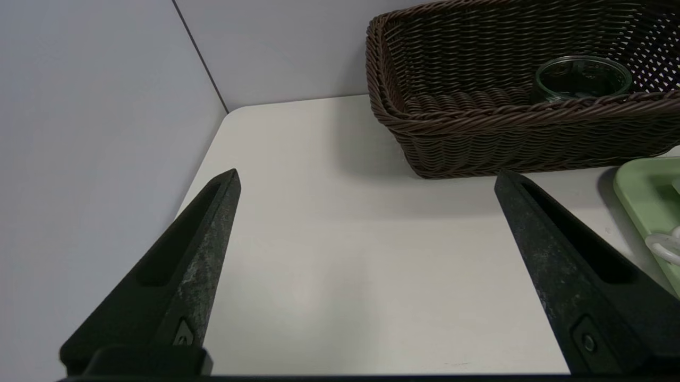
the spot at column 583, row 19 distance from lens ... 35.9 cm.
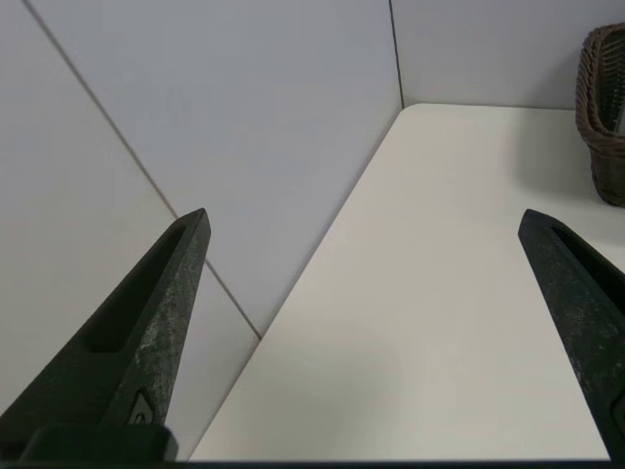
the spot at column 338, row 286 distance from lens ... 41.5 cm.
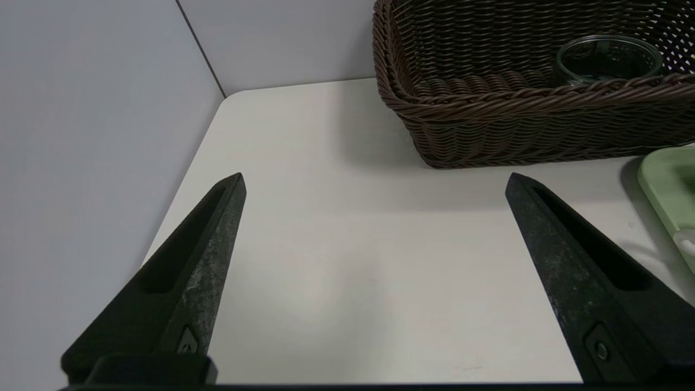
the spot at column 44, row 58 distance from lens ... 24.4 cm.
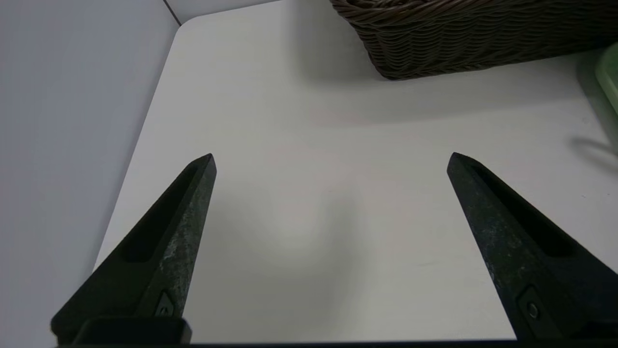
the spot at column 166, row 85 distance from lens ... 36.6 cm.
